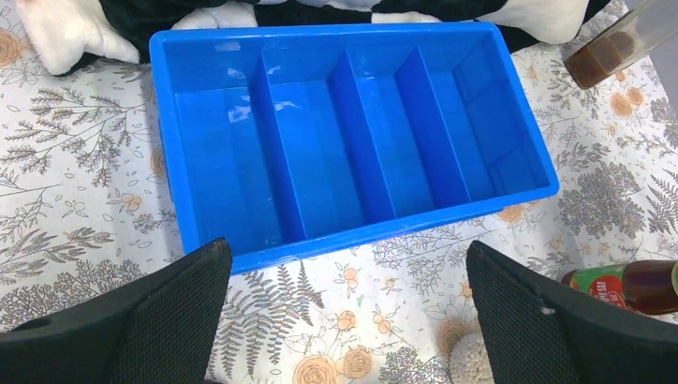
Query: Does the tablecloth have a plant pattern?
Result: Yes, the tablecloth is printed with leaves and flowers.
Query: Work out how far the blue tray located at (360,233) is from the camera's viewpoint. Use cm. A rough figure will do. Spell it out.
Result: Thirty-two centimetres.
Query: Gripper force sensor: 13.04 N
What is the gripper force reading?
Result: The gripper force sensor reads 13.04 N.
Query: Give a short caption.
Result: Empty blue compartment tray between gripper fingers
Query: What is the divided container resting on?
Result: The blue divided tray is on the patterned tablecloth.
